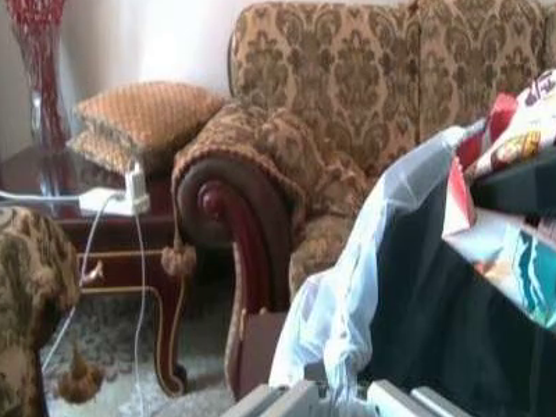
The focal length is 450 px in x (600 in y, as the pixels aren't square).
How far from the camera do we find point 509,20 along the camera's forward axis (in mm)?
1754

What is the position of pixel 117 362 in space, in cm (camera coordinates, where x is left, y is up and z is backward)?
(58.5, -42.2, -169.3)

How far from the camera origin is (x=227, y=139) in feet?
4.321

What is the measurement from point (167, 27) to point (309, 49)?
2.249 feet

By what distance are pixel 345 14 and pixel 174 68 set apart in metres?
0.800

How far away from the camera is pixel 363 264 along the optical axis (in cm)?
17.9

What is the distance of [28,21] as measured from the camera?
1830 millimetres

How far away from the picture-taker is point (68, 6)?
2.037 m

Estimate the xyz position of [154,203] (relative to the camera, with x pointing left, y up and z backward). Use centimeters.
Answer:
(37.1, 1.1, -140.8)

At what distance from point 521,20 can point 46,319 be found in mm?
1818

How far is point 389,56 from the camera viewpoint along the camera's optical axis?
1.761 meters

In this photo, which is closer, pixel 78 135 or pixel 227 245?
pixel 227 245

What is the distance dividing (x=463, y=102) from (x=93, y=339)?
162.8 centimetres

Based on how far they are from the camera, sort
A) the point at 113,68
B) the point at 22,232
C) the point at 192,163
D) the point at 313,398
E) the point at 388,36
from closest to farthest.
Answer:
the point at 313,398, the point at 22,232, the point at 192,163, the point at 388,36, the point at 113,68

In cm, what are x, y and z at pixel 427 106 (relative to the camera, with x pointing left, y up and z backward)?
(-60.5, 31.1, -179.0)

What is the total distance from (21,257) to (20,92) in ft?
5.095

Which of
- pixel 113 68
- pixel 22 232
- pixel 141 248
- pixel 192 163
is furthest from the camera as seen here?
pixel 113 68

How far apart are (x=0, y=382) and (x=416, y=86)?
1.553m

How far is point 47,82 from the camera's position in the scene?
1903mm

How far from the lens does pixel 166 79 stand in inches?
82.59

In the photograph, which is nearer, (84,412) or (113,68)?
(84,412)

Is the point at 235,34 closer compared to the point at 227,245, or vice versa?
the point at 227,245

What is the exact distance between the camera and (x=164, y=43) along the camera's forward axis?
6.767 ft
